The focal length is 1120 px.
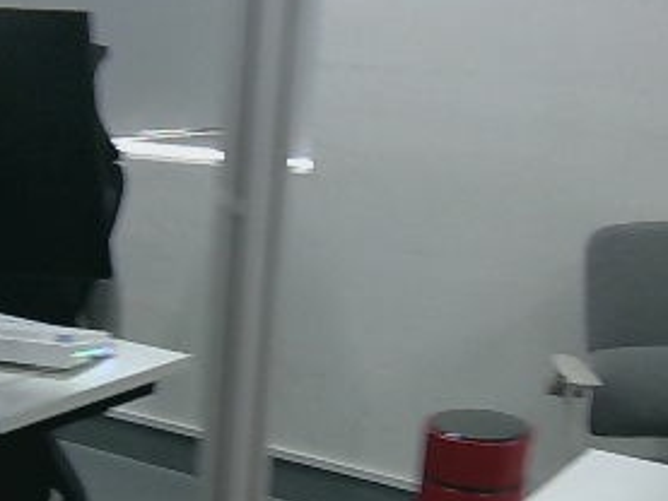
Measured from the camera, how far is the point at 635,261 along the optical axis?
2.16m

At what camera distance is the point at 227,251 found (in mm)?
677

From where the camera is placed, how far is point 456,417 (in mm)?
666

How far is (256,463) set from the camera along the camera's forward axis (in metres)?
0.69

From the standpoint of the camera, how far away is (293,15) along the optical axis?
0.65 m

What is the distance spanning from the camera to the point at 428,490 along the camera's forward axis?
65.4 cm

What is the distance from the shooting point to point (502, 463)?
63.6cm

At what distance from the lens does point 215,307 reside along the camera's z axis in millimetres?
686

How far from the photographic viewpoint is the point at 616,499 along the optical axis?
3.658 ft
